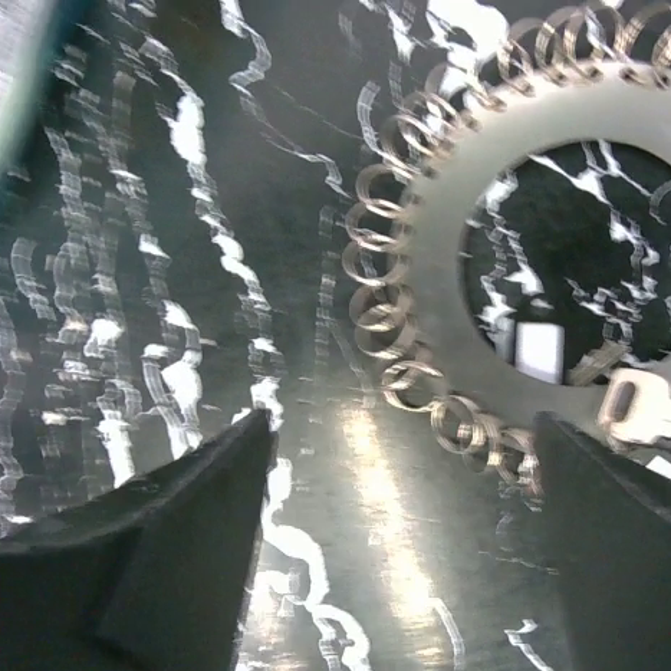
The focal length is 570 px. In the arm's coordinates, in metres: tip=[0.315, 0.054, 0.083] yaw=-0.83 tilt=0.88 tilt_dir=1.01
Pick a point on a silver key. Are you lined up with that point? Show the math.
Silver key: pixel (607, 358)
Going straight down, the gripper lands at: (461, 395)
Gap right in the image ≈ 0.053 m
Gap up in the image ≈ 0.014 m
Image right, in the arm's axes = (cos(yaw), sin(yaw)) = (cos(-0.83), sin(-0.83)) = (0.675, -0.738)
Image up, in the arm's axes = (-sin(yaw), cos(yaw)) = (0.738, 0.675)
Move = gap right × image right + gap up × image up = 0.053 × (0.675, -0.738) + 0.014 × (0.738, 0.675) = (0.046, -0.030) m
Target = tip + move = (0.315, 0.054) + (0.046, -0.030) = (0.361, 0.024) m
Length of the move = √(0.046² + (-0.030)²) = 0.055 m
Lined up (within 0.02 m)? 0.055 ≥ 0.02, so no
